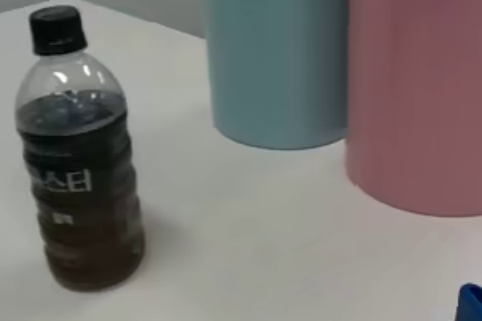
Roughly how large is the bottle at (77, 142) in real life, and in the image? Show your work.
Real size ≈ 18.6 cm
Edge pixels: (46, 7), (110, 287)
Apparent size = √((110 - 46)² + (287 - 7)²) = 287 px
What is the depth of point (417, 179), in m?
0.47
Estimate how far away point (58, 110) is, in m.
0.36
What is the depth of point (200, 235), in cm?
46.9
